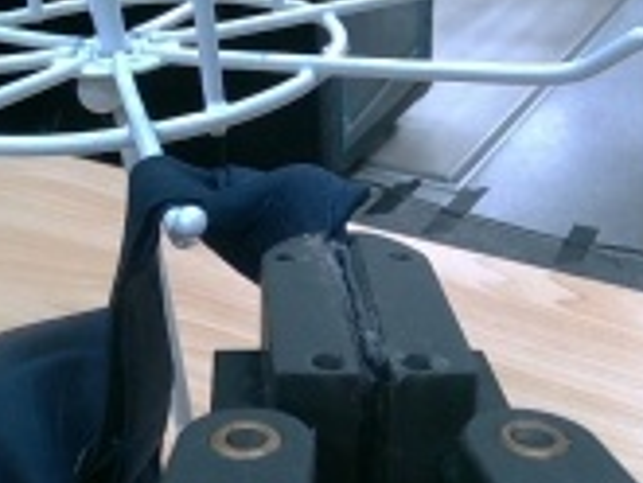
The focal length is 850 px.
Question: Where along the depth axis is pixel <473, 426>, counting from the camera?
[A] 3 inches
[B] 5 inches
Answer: A

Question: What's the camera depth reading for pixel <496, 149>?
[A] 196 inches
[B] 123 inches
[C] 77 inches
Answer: C

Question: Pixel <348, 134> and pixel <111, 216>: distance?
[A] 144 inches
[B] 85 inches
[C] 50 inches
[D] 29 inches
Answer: C

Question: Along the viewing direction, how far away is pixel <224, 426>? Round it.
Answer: 3 inches

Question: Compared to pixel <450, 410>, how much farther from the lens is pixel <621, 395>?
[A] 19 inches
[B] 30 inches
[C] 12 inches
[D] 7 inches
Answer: C

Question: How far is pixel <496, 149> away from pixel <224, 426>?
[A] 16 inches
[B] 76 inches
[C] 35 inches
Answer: B

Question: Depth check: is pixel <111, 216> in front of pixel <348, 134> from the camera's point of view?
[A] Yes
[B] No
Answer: A

